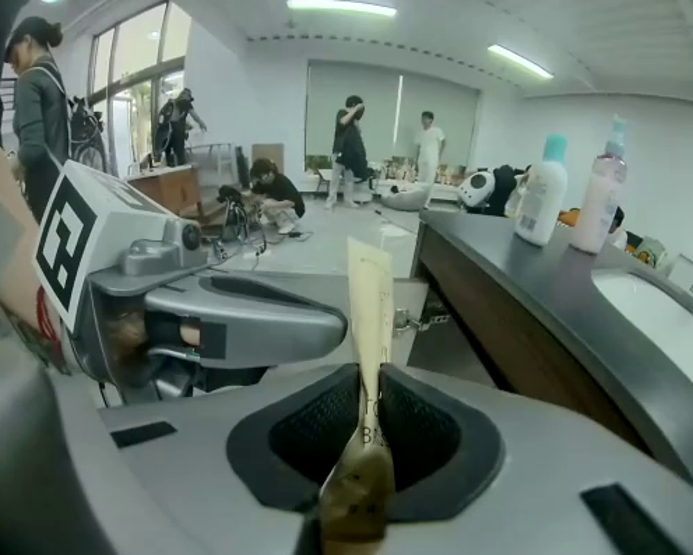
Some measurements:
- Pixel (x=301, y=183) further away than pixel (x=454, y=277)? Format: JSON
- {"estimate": true}
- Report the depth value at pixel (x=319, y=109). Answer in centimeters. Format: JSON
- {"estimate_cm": 315}
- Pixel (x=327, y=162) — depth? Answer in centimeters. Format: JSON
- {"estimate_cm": 369}
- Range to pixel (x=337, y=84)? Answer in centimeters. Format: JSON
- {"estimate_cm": 291}
